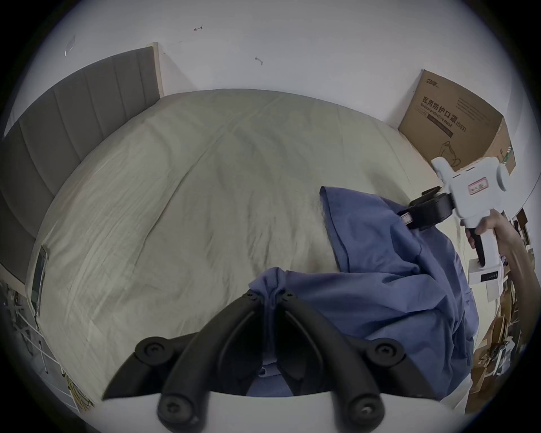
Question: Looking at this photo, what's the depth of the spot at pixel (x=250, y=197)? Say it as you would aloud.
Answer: twenty-two centimetres

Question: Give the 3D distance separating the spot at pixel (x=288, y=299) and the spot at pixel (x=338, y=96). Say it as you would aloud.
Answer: ninety-nine centimetres

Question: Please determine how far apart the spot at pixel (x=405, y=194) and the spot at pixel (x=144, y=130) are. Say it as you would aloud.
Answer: seventy-four centimetres

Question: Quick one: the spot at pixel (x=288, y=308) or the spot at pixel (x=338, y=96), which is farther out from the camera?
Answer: the spot at pixel (x=338, y=96)

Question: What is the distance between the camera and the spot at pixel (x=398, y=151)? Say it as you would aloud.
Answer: forty-four centimetres

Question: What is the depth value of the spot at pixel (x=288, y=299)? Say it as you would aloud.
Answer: eight centimetres

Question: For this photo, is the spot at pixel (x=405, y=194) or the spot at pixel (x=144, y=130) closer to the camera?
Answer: the spot at pixel (x=405, y=194)

